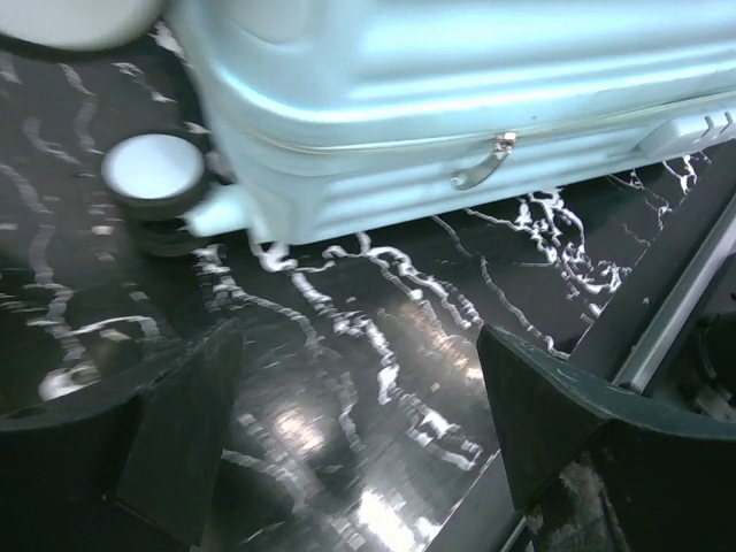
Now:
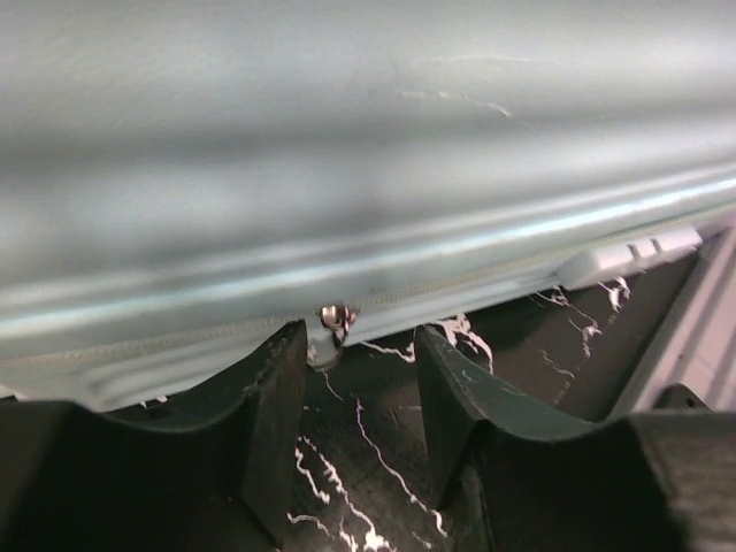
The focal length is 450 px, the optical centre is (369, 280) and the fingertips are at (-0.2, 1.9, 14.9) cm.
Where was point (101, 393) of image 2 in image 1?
[322, 213]
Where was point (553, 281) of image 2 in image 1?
[634, 157]
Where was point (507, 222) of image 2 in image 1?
[626, 70]
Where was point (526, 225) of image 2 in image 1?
[637, 75]
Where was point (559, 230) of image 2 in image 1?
[659, 82]
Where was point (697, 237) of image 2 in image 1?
out of view
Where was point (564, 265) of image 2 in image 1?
[647, 137]
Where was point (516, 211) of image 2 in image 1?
[634, 60]
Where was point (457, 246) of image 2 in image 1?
[590, 87]
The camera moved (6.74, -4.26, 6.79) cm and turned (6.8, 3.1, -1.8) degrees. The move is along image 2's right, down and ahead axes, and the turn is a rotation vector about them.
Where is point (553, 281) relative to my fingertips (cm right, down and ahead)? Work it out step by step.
Match in image 1: (634, 157)
Lens distortion: small
Corrected for the turn = (634, 157) rotated by (-6.8, -3.1, 1.8) degrees = (599, 223)
Parallax in y = 223 - 281 = -58 px
Pixels from centre = 223 - 280 = -57 px
Depth = (focal length * move down - pixels from centre * move ahead) / parallax = (450 * (-4.26) - (-57) * 6.79) / (-58) = (-1917 - (-387.03)) / (-58) = -1529.97 / (-58) = 26.4 cm
Right of the camera = (x - centre x) * depth / focal length = (553 - 369) * 26.4 / 450 = 10.8 cm
Down from the camera = (y - centre y) * depth / focal length = (281 - 280) * 26.4 / 450 = 0.1 cm
Offset = (right, down, depth) - fingertips = (10.8, 0.1, 26.4) - (-0.2, 1.9, 14.9) = (11.0, -1.8, 11.5) cm
Between the fingers? no
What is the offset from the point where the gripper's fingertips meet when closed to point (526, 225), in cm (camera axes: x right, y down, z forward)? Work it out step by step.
Match in image 1: (637, 75)
Lens distortion: small
Corrected for the turn = (637, 75) rotated by (-6.8, -3.1, 1.8) degrees = (599, 149)
Parallax in y = 149 - 225 = -76 px
Pixels from centre = 149 - 280 = -131 px
Depth = (focal length * move down - pixels from centre * move ahead) / parallax = (450 * (-4.26) - (-131) * 6.79) / (-76) = (-1917 - (-889.49)) / (-76) = -1027.51 / (-76) = 13.5 cm
Right of the camera = (x - centre x) * depth / focal length = (526 - 369) * 13.5 / 450 = 4.7 cm
Down from the camera = (y - centre y) * depth / focal length = (225 - 280) * 13.5 / 450 = -1.6 cm
Offset = (right, down, depth) - fingertips = (4.7, -1.6, 13.5) - (-0.2, 1.9, 14.9) = (4.9, -3.5, -1.4) cm
Between the fingers? no
